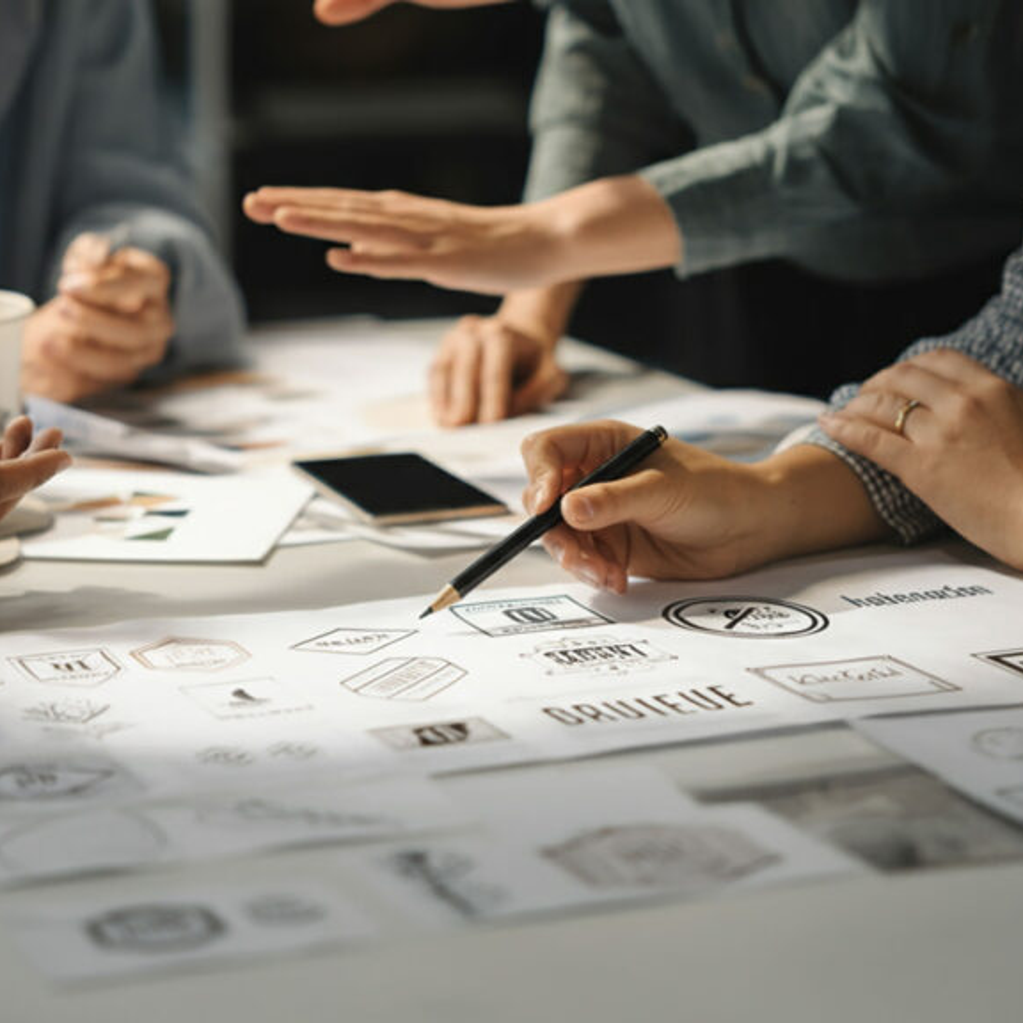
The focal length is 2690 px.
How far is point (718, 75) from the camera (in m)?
1.90
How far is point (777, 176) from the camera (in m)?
1.74
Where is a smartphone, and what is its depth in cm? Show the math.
Pixel: (398, 489)
Endpoints: (293, 464), (507, 508)
Apparent size = √((507 − 293)² + (508 − 464)²) = 218 px
True size ≈ 12.5 cm
Distance = focal length × true size / apparent size = 2690 × 12.5 / 218 = 154.2 cm
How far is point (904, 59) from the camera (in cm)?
169.9
